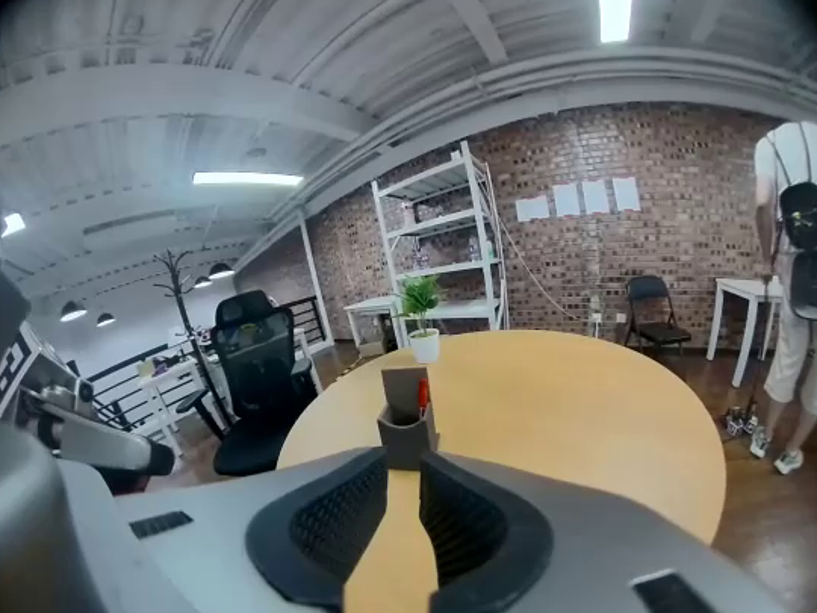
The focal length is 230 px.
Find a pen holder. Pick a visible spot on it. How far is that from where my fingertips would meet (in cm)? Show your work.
Where the fingertips would meet: at (393, 449), depth ≈ 10.7 cm
Pen holder: at (407, 435), depth ≈ 33.9 cm
Ahead = object depth - fingertip depth = 33.9 - 10.7 = 23.2 cm
Right of the fingertips ≈ 0.6 cm
Down from the fingertips ≈ 9.1 cm
Total distance = √(ahead² + right² + down²) = √(23.2² + 0.6² + 9.1²) = 24.9 cm
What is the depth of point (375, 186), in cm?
194.2
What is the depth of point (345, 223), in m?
3.082
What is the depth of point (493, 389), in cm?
53.4
